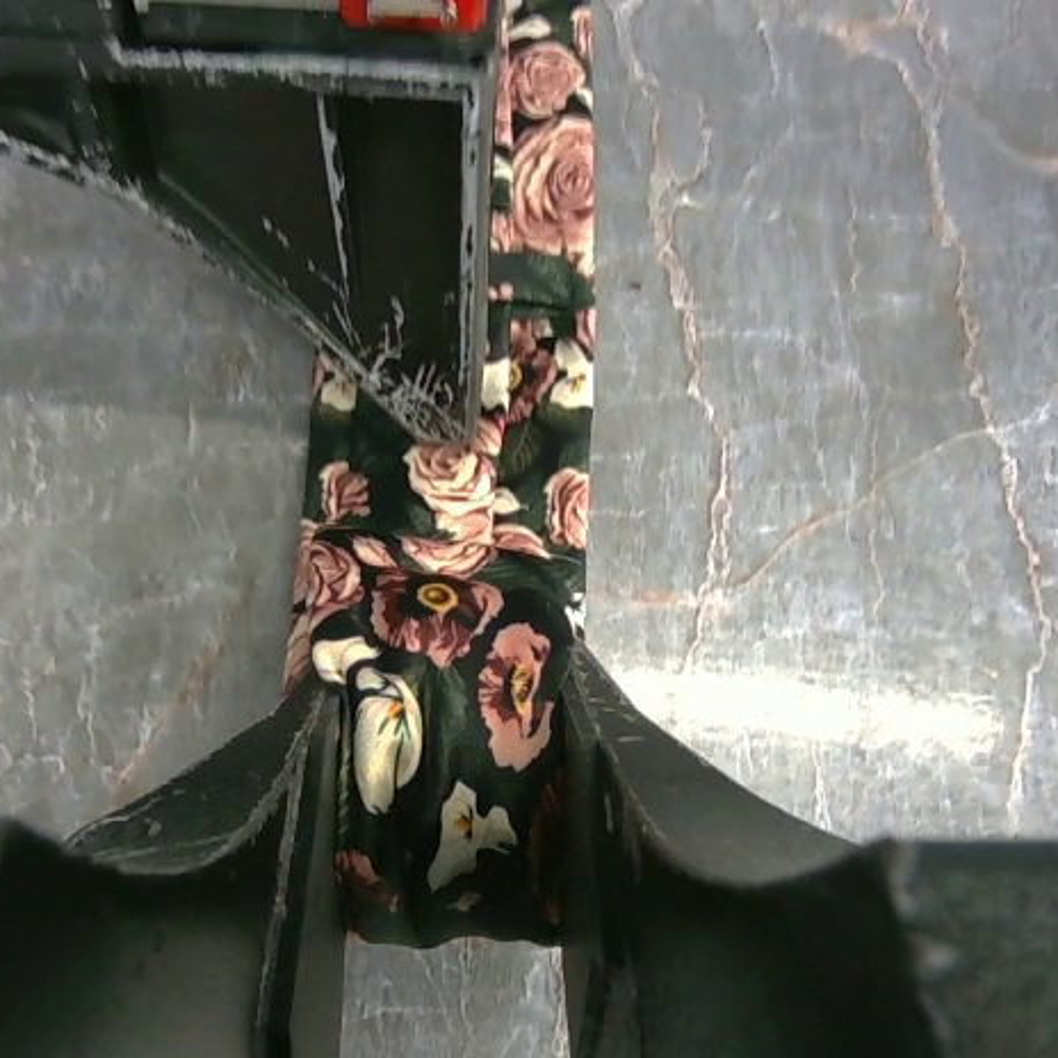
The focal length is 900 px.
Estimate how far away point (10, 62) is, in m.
0.127
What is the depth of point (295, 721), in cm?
10.7
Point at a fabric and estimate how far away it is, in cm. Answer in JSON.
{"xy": [441, 559], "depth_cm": 14.5}
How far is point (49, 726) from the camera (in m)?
0.185
